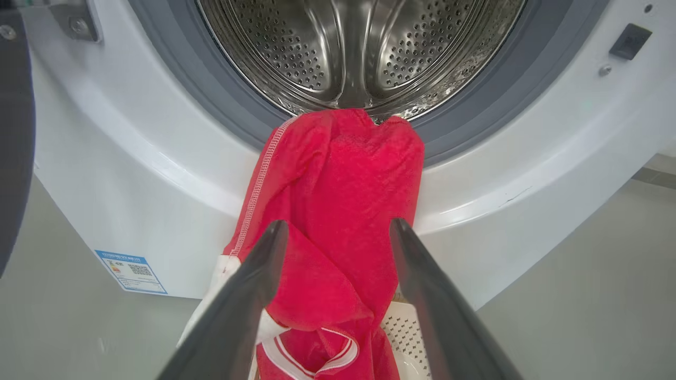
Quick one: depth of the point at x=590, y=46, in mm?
184 mm.
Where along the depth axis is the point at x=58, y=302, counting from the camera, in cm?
42 cm.
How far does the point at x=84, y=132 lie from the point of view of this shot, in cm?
22 cm.
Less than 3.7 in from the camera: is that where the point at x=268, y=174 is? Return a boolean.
False
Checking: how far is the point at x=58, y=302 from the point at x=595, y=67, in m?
0.78 m.
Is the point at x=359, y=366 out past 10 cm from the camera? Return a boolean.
True
